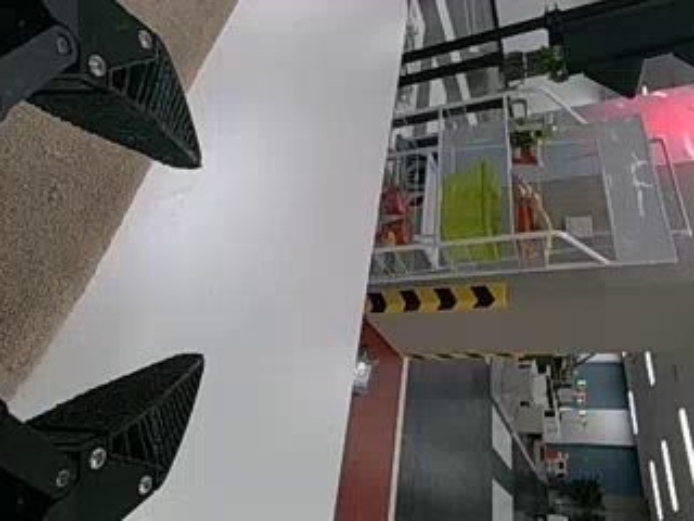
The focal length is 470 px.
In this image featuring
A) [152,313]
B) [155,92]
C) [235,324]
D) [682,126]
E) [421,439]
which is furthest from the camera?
[421,439]

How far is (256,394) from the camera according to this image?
0.428m

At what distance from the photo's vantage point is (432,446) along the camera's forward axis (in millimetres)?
3848

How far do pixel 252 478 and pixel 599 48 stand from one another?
2239mm

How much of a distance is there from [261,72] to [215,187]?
0.506 ft

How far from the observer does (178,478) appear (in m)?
0.340

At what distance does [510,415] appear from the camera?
750.4 cm

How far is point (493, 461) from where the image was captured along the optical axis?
603.7cm

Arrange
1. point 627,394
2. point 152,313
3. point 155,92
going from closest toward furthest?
1. point 155,92
2. point 152,313
3. point 627,394

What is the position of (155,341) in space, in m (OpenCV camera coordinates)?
(-0.132, 0.056, 0.334)

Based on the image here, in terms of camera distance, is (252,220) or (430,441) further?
(430,441)

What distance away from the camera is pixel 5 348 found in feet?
0.742

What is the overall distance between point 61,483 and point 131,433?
0.026m

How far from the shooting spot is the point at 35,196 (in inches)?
10.24

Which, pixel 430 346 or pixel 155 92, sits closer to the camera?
pixel 155 92

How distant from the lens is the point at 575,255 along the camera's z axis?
6.711 feet

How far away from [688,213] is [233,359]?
2378 millimetres

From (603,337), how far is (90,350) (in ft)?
8.906

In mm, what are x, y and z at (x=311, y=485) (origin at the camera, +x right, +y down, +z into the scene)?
(-37, 235, 494)

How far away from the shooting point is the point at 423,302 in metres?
2.461

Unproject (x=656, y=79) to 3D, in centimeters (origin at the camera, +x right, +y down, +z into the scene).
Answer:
(406.9, -238.8, 588.3)

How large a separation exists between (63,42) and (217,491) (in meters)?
0.340

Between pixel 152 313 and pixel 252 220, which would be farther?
pixel 252 220
